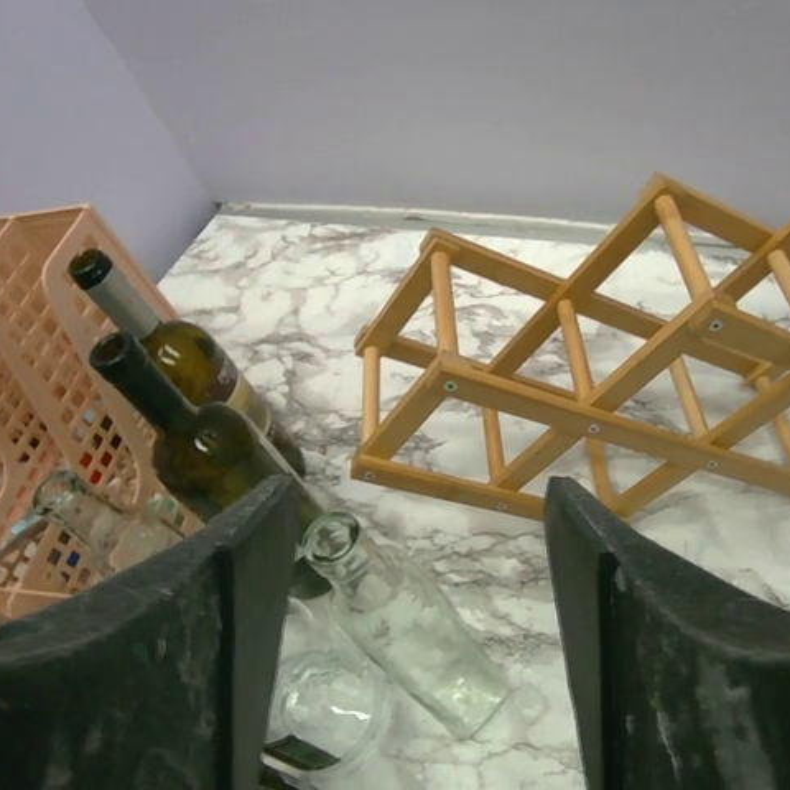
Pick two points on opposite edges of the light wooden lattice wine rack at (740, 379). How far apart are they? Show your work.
Physical span ~ 22.2 cm
Edges: (692, 190), (768, 488)
Span in pixels = sqrt((768 - 692)**2 + (488 - 190)**2) = 308 px
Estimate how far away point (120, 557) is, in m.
0.448
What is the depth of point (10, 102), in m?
0.805
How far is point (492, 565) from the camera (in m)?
0.589
